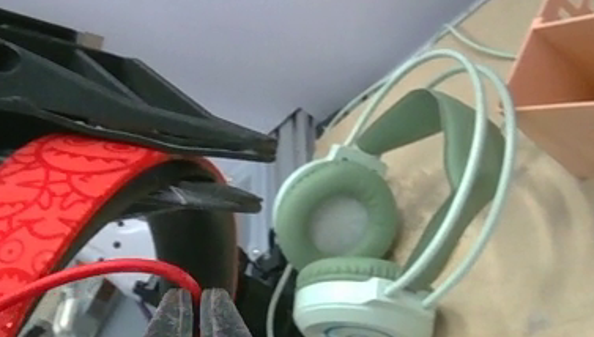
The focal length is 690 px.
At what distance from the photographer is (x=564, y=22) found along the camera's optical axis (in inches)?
17.63

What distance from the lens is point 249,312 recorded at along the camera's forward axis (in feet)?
1.966

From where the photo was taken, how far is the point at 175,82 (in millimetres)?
802

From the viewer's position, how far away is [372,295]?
0.448m

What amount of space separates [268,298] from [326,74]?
0.300 metres

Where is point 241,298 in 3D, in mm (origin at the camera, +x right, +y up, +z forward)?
(-49, -114, 595)

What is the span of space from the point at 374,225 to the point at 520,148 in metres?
0.126

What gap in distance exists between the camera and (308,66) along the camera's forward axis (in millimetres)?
796

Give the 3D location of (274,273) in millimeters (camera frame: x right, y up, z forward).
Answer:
(-23, -102, 663)

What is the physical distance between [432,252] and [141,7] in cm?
45.8

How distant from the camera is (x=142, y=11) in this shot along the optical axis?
73.6 centimetres

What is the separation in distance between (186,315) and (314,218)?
17.62 inches

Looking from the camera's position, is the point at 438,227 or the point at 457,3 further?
the point at 457,3

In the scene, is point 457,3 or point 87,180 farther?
point 457,3

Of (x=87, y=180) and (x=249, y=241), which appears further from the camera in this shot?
(x=249, y=241)

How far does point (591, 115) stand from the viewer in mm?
409

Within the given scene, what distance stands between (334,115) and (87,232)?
68.3 cm

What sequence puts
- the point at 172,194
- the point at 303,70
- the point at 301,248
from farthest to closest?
the point at 303,70
the point at 301,248
the point at 172,194

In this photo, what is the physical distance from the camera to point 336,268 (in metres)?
0.474

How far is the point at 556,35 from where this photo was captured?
460 mm

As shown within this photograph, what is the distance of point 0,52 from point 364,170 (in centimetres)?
40.6

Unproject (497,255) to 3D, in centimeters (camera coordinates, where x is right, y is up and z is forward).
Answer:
(14.1, -6.4, 50.9)

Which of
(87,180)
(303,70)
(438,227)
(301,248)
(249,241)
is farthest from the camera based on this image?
(303,70)
